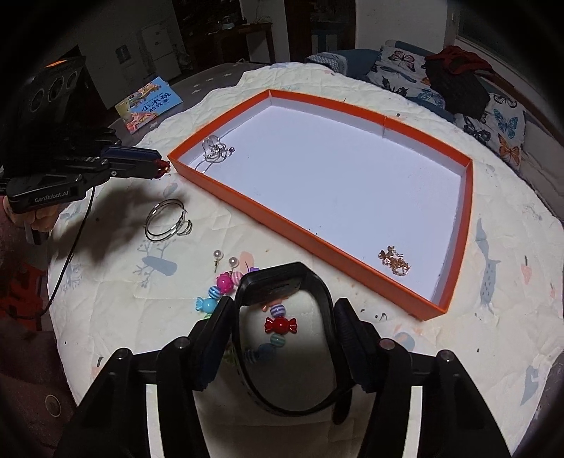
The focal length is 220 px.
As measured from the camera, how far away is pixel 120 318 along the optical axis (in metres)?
0.14

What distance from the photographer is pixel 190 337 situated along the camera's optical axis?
7.8 centimetres

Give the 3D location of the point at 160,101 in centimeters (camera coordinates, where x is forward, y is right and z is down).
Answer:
(36.3, -28.5, -33.0)

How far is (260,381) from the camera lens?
0.391 ft

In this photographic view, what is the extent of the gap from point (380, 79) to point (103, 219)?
62.63 inches

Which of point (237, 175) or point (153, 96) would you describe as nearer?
point (237, 175)

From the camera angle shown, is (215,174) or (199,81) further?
(199,81)

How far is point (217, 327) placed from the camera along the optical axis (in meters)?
0.09

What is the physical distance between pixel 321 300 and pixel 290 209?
0.08m

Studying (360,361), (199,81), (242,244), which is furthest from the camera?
(199,81)

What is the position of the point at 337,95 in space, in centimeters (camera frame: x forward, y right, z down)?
(29.2, 9.1, -24.8)

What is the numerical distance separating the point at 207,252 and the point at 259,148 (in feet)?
0.45

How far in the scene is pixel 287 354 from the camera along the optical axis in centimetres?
12.7

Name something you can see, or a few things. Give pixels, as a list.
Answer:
- silver bangle [166, 220]
- candy bead bracelet [280, 324]
- small gold chain [395, 262]
- black watch-like band [279, 282]

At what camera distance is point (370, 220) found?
6.60 inches

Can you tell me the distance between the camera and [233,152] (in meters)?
0.24

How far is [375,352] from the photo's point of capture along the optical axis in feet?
0.23

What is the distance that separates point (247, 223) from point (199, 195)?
0.231 ft
